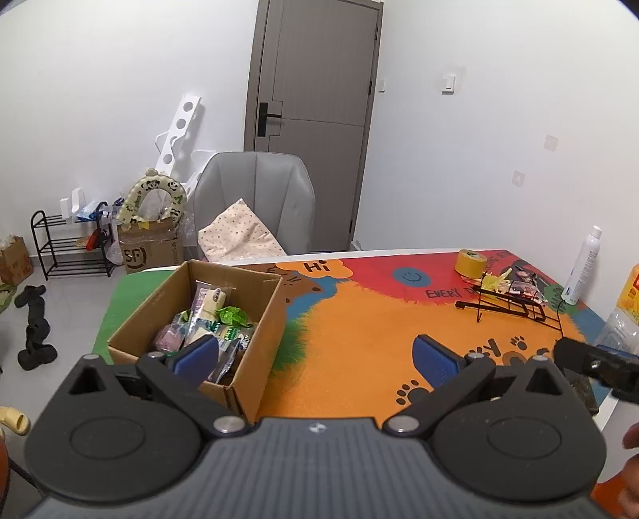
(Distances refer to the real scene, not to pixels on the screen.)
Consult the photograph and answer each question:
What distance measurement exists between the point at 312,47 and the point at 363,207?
1.216 meters

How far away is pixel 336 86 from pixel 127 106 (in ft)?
4.565

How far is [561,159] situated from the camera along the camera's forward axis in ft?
2.227

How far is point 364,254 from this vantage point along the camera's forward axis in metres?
0.738

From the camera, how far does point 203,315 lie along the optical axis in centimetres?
37.8

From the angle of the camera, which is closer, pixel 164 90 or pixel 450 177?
pixel 450 177

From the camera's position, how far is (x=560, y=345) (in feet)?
1.489

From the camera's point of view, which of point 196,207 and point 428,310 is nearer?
point 428,310

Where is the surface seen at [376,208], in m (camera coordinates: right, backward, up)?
(0.398, -1.955, 0.393)

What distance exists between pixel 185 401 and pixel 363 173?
2194 millimetres

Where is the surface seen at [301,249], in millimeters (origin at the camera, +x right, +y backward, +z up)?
(-61, -1122, 67)

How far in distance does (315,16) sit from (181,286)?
199.3 centimetres

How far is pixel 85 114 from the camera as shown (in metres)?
1.307

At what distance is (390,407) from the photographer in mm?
344

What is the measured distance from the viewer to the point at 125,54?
3.997ft

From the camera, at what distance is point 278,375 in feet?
1.241

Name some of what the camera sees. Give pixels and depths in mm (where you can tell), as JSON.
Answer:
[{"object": "black wire rack", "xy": [511, 305]}, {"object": "grey chair", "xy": [256, 199], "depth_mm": 1139}, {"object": "yellow tape roll", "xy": [471, 263], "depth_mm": 667}, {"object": "colourful table mat", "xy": [360, 319], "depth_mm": 505}, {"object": "brown cardboard box", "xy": [256, 343], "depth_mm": 297}]

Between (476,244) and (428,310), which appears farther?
(476,244)
